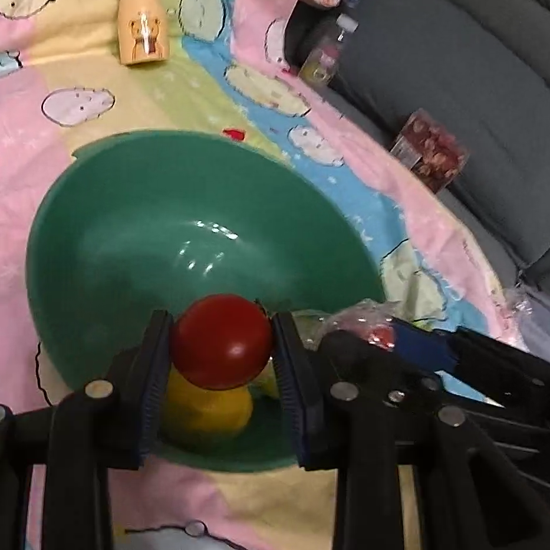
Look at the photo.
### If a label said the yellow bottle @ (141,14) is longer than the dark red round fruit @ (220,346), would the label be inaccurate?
no

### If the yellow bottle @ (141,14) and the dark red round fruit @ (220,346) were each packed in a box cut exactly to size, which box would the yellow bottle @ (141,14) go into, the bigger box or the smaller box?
the bigger box

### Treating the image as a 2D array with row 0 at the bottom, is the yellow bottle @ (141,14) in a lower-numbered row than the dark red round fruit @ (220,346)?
no

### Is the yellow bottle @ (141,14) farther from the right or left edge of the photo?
right

